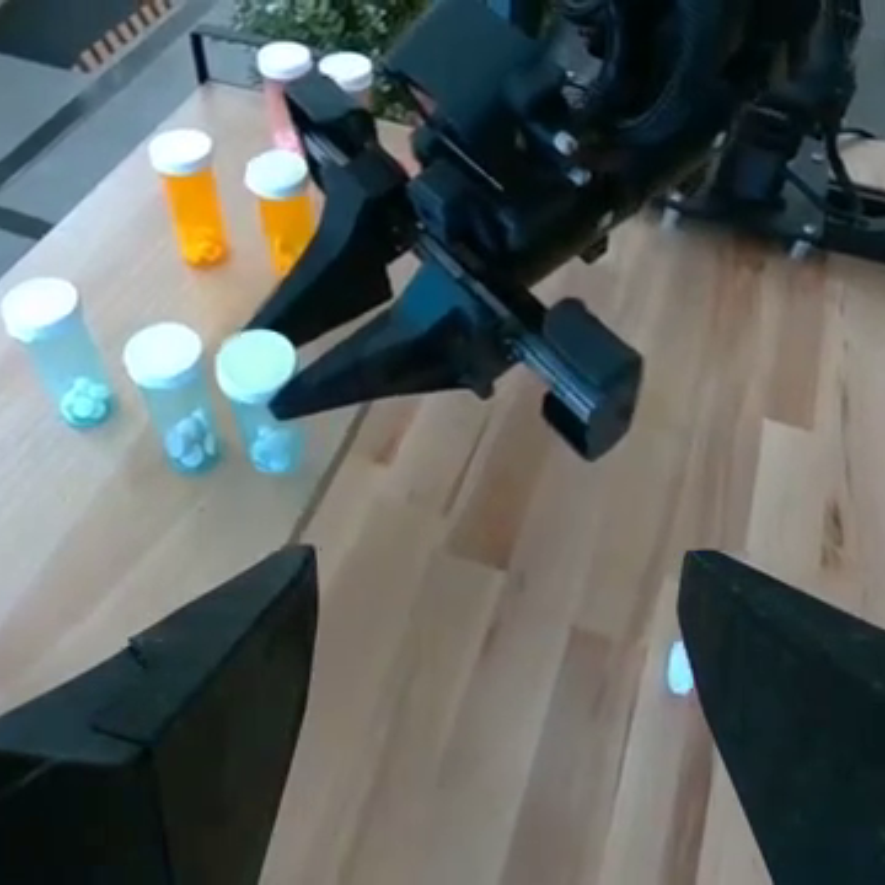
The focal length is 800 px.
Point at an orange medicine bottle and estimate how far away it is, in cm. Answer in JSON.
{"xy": [178, 148], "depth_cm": 35.3}
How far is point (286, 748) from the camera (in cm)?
9.1
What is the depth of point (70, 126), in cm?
214.1
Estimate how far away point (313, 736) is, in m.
0.405
